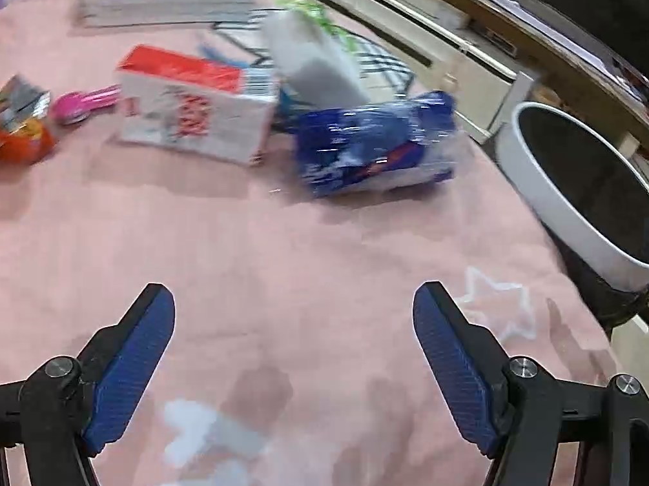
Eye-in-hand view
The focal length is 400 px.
Q1. So how far away from us is the blue bag in this picture?
A. 45 mm
B. 96 mm
C. 203 mm
A1. C.

Q2. Which is at less depth: the pink cloth or the white pack?
A. the pink cloth
B. the white pack
A2. A.

Q3. Would the blue bag go between two walls 30 mm apart?
A. Yes
B. No
A3. B.

Q4. Where along the depth axis is the small orange wrapper, counting from the camera?
A. 47 mm
B. 166 mm
C. 88 mm
A4. B.

